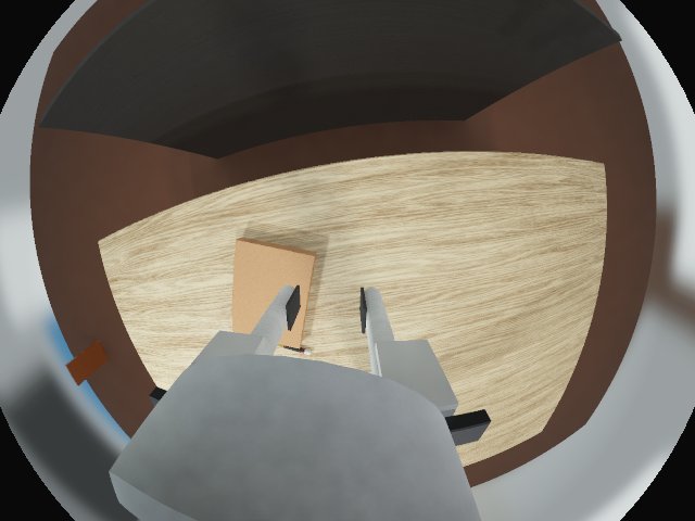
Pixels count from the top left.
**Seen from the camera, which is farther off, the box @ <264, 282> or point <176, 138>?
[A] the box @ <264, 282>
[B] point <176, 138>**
[B]

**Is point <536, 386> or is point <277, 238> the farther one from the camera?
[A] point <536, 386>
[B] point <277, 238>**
[A]

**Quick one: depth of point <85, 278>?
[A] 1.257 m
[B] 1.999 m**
[A]

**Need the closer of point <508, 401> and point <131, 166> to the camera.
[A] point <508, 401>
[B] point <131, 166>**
[A]

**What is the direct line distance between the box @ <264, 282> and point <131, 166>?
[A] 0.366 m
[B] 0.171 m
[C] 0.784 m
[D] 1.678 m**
[D]

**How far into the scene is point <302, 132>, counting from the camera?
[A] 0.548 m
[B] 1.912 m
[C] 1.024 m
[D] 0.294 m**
[C]

